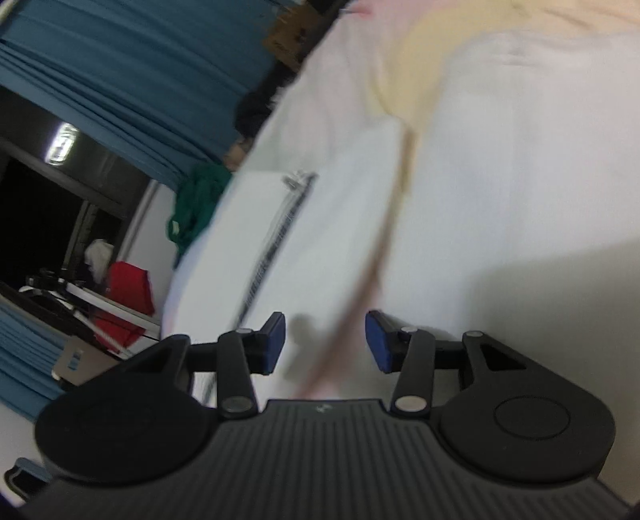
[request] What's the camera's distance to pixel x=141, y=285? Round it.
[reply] It's about 4 ft away.
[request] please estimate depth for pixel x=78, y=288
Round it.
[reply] I'd say 3 ft.
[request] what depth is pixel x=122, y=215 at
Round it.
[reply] It's about 5 ft away.
